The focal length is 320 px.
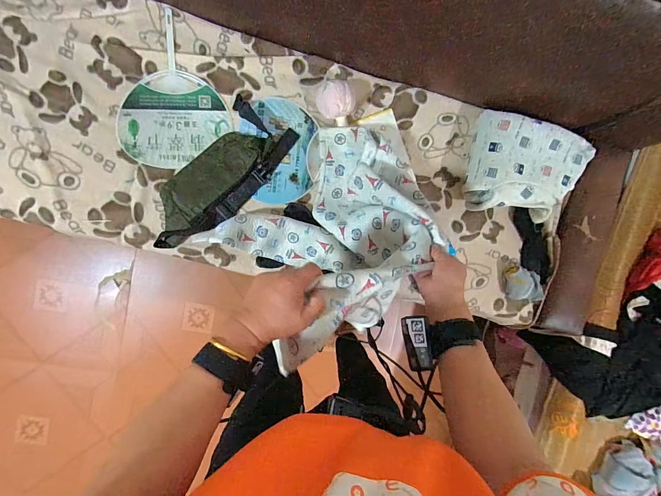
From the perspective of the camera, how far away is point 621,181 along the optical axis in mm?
798

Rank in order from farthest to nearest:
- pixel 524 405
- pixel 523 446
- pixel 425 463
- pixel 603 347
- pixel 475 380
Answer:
1. pixel 524 405
2. pixel 603 347
3. pixel 475 380
4. pixel 523 446
5. pixel 425 463

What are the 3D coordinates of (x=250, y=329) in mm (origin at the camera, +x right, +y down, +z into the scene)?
(-92, 94, 373)

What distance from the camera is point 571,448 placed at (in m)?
0.86

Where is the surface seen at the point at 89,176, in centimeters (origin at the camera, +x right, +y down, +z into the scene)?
(-50.3, -14.9, 67.4)

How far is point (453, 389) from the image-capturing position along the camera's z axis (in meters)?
0.40

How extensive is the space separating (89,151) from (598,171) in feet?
3.84

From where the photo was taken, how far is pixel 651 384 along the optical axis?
34.04 inches

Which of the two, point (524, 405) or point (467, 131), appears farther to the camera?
point (524, 405)

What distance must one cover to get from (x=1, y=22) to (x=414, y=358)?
3.285 ft

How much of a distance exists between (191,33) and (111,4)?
161mm

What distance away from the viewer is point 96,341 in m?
1.14

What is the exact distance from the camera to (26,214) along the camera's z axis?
2.168 ft

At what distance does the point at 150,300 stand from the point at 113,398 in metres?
0.37

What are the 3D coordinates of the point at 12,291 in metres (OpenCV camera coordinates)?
(-1.107, 0.153, 1.126)

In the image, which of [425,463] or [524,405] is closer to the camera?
[425,463]

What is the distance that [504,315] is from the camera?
0.80m

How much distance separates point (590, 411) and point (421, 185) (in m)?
0.77

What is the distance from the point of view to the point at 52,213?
0.67 m

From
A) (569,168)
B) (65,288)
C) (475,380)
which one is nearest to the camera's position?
(475,380)

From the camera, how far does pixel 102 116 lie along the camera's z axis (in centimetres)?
67.8

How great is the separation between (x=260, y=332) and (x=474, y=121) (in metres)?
0.71

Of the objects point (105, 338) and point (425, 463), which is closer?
point (425, 463)
